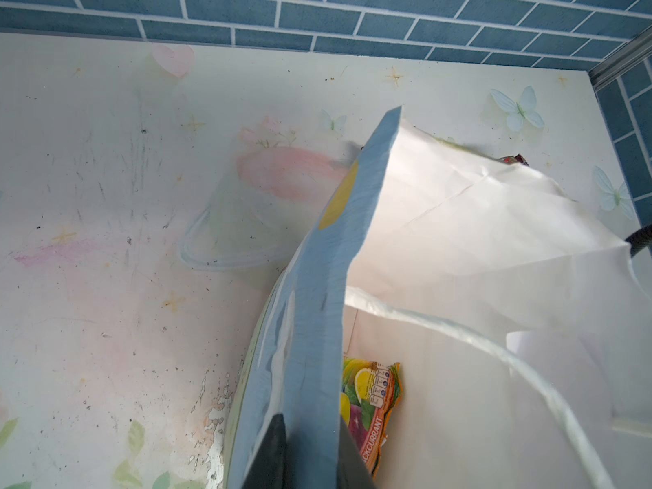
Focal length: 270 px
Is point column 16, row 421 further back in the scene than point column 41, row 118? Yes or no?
No.

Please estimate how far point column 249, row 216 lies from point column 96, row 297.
~18.8 cm.

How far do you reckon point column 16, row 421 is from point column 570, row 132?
~92.0 cm.

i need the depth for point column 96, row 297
~27.8 cm.

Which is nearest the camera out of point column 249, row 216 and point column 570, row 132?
Point column 249, row 216.

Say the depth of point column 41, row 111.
~30.8 cm.

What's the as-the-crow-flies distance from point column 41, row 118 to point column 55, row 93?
~3.4 cm.

